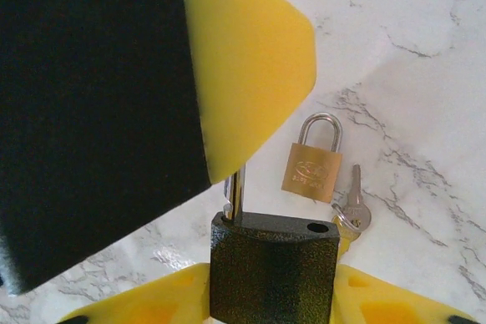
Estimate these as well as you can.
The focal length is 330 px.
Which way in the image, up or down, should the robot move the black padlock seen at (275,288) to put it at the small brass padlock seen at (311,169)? up
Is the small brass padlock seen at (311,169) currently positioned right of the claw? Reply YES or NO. YES
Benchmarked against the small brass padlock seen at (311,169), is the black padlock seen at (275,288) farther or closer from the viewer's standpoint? closer
